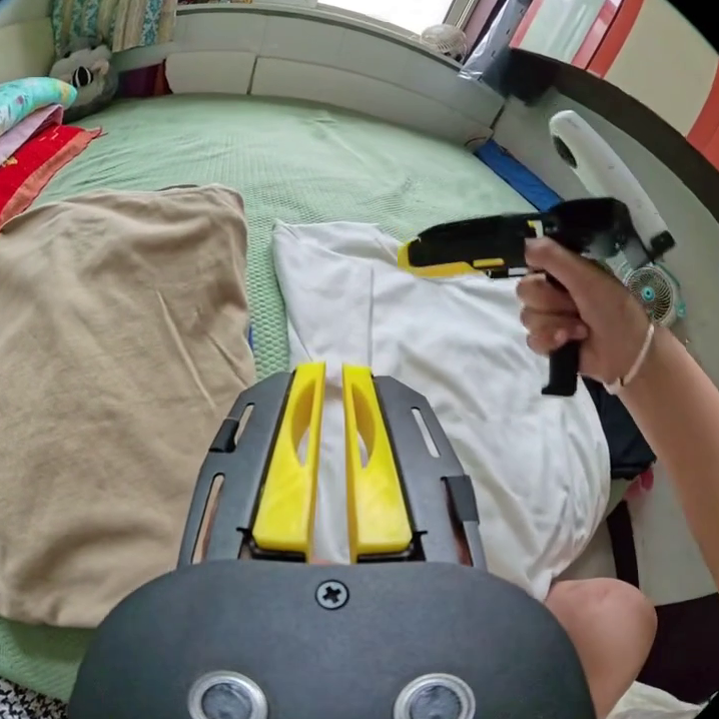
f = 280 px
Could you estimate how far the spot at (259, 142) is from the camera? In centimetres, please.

60.6 cm.

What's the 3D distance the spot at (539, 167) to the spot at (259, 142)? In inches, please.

59.1 in.

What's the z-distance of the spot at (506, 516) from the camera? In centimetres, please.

28.0 cm.

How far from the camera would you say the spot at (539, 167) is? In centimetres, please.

121.6 cm.

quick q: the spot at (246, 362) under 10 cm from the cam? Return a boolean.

False

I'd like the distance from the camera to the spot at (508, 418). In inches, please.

14.3 in.

